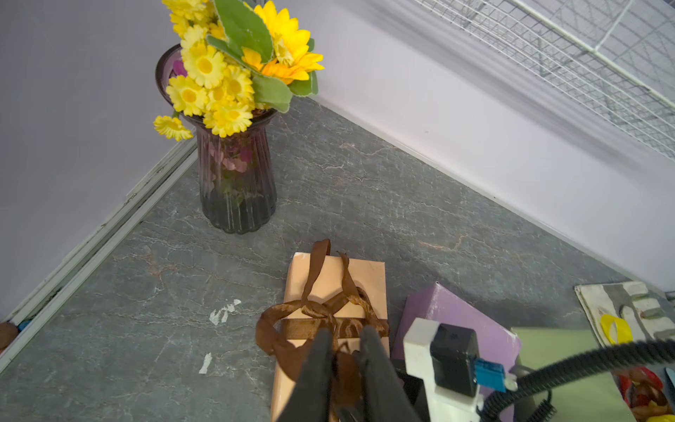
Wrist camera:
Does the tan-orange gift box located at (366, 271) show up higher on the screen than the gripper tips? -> yes
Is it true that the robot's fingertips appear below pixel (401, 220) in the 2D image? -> yes
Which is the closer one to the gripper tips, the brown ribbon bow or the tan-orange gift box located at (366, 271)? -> brown ribbon bow
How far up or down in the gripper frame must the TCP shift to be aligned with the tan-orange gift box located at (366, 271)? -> down by 5.1 inches
